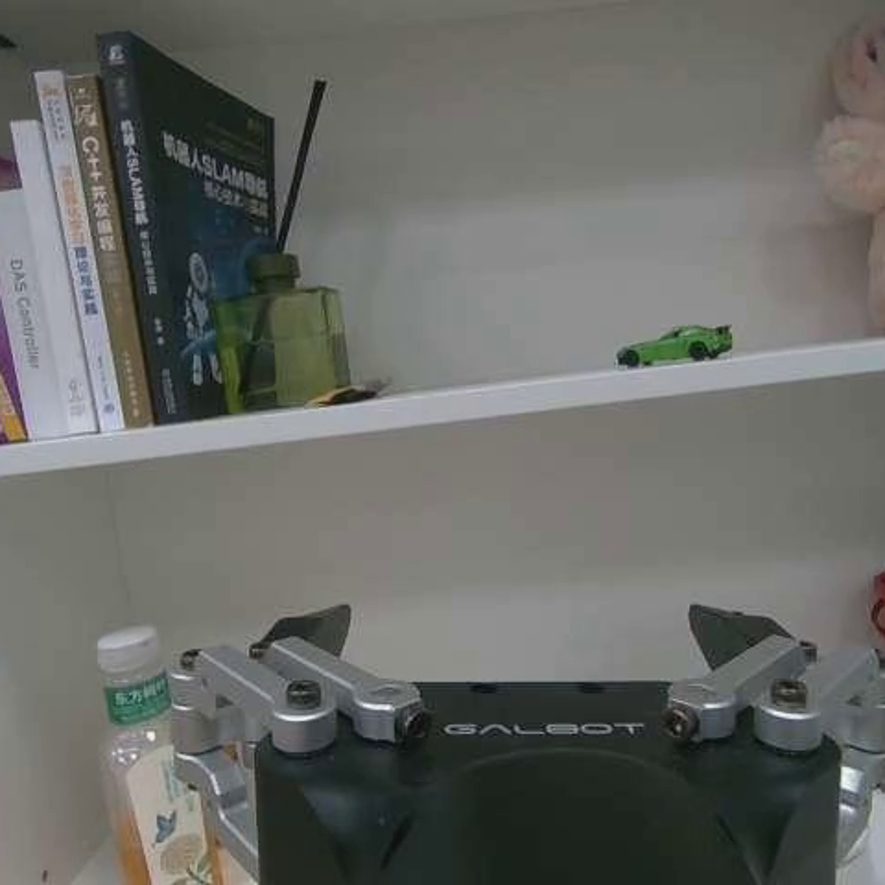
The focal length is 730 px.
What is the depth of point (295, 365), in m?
0.553
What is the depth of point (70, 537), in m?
0.618
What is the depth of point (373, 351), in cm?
68.0
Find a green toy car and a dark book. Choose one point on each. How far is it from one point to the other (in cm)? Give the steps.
Green toy car: pixel (688, 342), depth ≈ 50.5 cm
Dark book: pixel (192, 148), depth ≈ 53.4 cm
Difference across the image ≈ 38.8 cm
Depth difference = 53.4 - 50.5 = 2.9 cm
Straight-line distance = sqrt(difference across the image^2 + depth difference^2) = sqrt(38.8^2 + 2.9^2) = 38.9 cm
